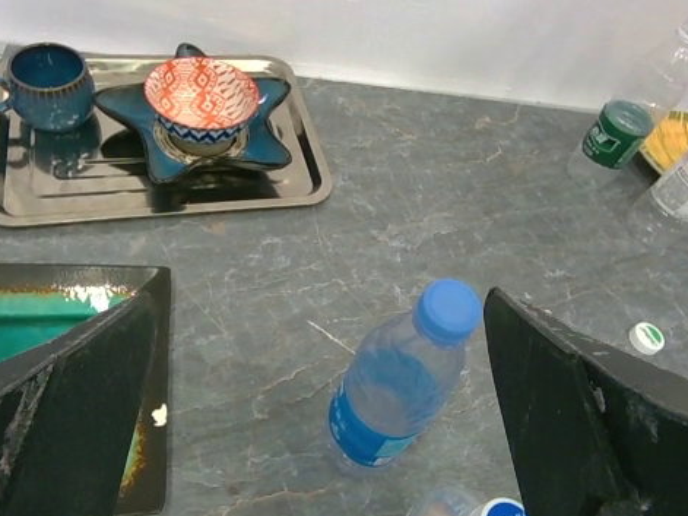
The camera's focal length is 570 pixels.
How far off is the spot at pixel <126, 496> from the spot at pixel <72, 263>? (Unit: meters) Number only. 0.22
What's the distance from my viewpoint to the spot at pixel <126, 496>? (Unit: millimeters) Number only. 392
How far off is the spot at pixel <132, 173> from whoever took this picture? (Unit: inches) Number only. 23
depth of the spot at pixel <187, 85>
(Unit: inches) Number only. 24
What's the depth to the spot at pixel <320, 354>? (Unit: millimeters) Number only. 513
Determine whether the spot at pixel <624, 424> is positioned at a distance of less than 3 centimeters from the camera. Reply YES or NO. NO
